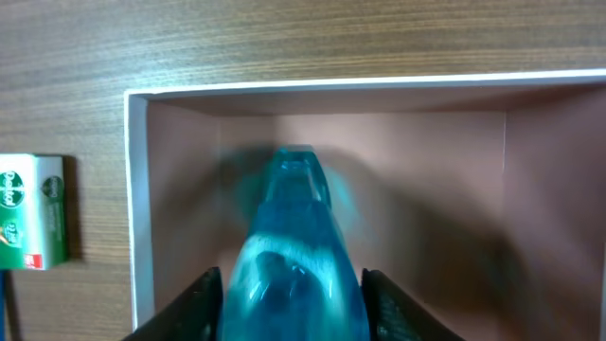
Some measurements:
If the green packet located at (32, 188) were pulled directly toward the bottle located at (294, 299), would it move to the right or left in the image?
right
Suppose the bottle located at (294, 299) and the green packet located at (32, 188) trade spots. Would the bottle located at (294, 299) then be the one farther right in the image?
no
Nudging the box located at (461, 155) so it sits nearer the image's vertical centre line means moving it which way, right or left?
left
